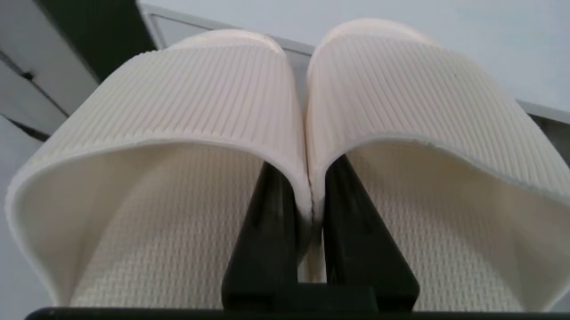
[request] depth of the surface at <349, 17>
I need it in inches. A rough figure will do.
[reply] Depth: 15 inches.
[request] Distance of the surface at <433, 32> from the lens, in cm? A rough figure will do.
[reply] Depth: 35 centimetres.
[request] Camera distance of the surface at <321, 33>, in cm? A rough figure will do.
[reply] It's about 36 centimetres away.
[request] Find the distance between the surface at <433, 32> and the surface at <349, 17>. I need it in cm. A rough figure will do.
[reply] Best guess: 10 centimetres.
